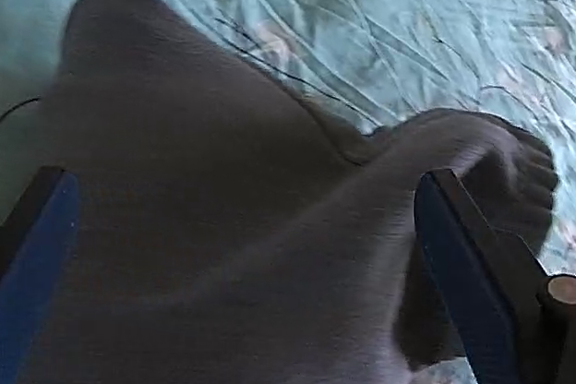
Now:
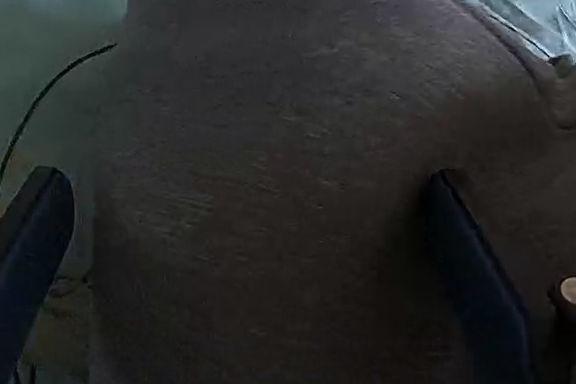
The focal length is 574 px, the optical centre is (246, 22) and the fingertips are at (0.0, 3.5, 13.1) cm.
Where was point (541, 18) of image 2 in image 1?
[381, 102]
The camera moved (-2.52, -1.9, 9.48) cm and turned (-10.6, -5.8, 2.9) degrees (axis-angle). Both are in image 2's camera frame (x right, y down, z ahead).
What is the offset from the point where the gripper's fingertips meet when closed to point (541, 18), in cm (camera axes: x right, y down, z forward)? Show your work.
In image 1: (381, 102)
Lens distortion: too large to triangulate
Depth ≈ 27.6 cm
Right of the camera ≈ 15.7 cm
Down from the camera ≈ -0.2 cm
From the fingertips = (right, down, depth) - fingertips = (15.7, -0.2, 27.6) - (0.0, 3.5, 13.1) = (15.7, -3.7, 14.5) cm
Would the fingertips close on that exact spot? no
